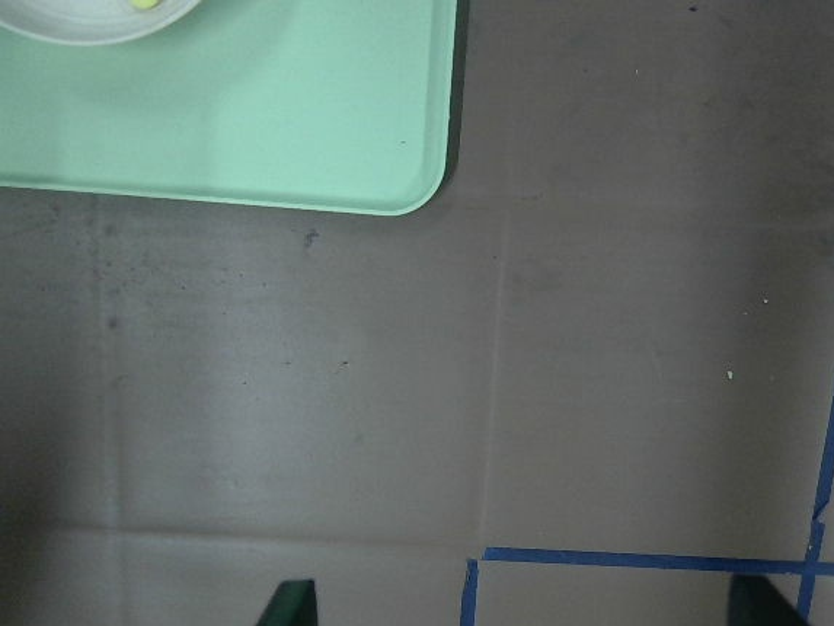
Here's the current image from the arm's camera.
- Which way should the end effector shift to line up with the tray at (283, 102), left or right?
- left
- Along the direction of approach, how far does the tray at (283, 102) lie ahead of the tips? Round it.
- around 26 centimeters
